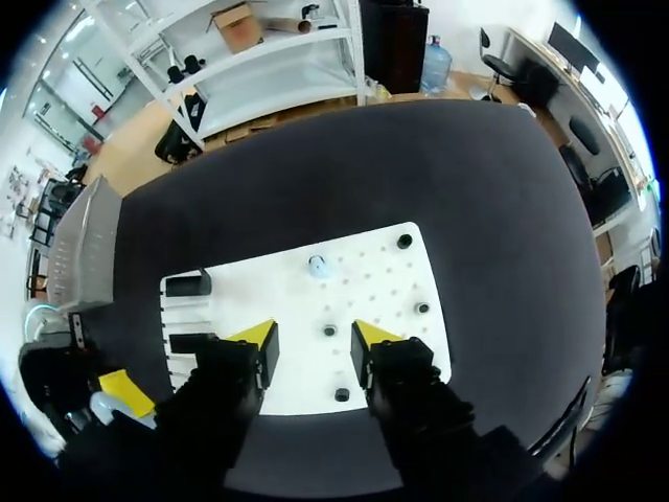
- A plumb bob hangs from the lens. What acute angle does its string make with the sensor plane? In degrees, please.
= 73
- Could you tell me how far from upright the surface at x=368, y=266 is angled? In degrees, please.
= 90
